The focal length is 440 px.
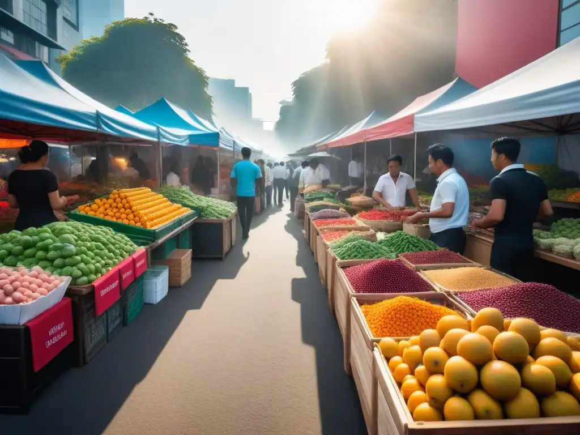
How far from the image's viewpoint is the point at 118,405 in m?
3.26

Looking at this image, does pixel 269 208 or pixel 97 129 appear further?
pixel 269 208

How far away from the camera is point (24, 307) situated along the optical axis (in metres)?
3.12

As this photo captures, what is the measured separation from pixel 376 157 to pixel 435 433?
15.1 m

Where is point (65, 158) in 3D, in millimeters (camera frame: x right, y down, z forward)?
(-9214, -2435, 17953)

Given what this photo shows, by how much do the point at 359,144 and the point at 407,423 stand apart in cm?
1742

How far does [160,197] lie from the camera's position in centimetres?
772

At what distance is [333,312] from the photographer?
5.37 m

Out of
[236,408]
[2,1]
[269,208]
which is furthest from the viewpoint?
[2,1]

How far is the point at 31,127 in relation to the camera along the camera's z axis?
753cm

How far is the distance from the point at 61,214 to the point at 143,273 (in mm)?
1927

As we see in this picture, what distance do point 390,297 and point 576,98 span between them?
224 centimetres

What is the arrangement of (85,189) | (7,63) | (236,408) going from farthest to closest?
(85,189), (7,63), (236,408)

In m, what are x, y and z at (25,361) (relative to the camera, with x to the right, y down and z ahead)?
(-1.91, 1.04, 3.15)

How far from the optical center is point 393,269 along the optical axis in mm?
3922

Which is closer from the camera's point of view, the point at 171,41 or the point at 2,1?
the point at 2,1

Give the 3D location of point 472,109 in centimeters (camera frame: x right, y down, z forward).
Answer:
(224, -132, 535)

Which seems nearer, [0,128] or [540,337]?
[540,337]

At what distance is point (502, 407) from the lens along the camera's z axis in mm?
1827

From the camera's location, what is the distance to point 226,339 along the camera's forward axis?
4535 mm

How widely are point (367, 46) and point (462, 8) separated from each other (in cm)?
2156

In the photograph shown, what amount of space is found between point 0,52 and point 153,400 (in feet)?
14.0

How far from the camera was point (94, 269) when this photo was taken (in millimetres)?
4020
